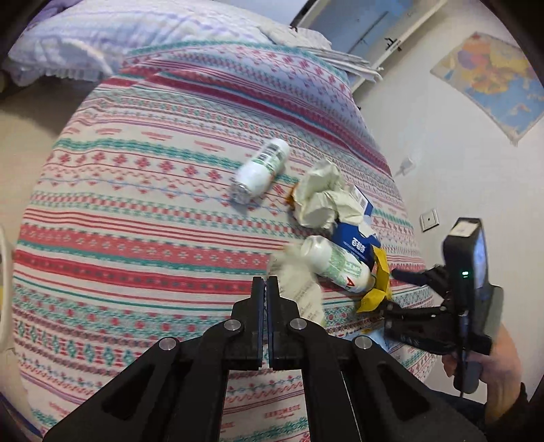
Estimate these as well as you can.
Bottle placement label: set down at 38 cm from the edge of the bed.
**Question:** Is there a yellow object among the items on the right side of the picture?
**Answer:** Yes, there is.

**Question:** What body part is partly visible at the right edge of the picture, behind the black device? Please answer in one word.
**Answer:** Hand

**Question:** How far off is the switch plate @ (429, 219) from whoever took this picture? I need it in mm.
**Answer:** About 707 mm.

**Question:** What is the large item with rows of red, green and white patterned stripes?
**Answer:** A patterned bedspread.

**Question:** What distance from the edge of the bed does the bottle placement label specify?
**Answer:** The label specifies a distance of 38 cm from the edge of the bed.

